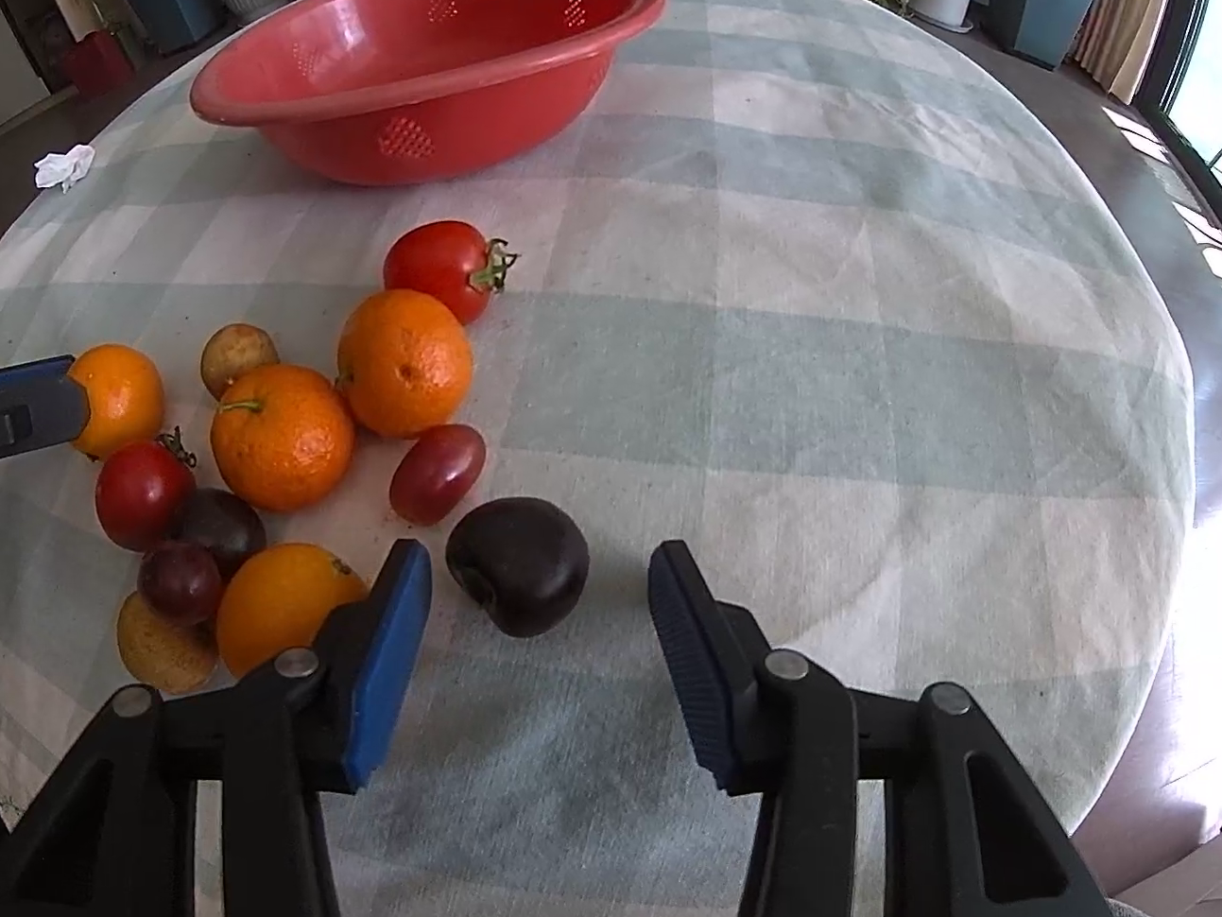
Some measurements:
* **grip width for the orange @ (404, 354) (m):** 0.034
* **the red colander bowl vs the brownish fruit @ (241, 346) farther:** red colander bowl
